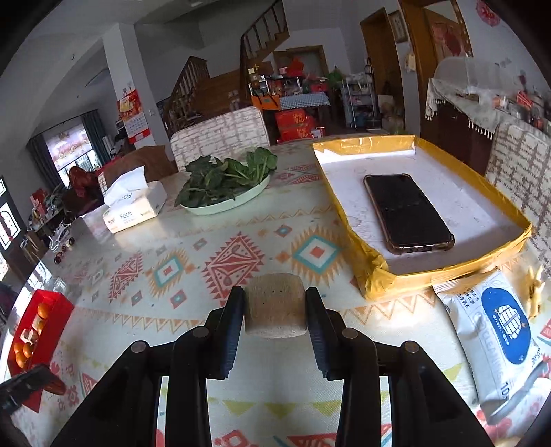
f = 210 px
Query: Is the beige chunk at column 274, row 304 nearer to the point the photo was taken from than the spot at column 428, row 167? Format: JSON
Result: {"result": true}
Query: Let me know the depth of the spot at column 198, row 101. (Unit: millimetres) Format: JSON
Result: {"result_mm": 3337}
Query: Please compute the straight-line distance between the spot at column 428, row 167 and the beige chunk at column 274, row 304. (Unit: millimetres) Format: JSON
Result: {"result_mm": 375}
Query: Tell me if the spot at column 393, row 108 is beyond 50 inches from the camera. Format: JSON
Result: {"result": true}
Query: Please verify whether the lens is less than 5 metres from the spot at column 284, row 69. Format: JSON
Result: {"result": true}
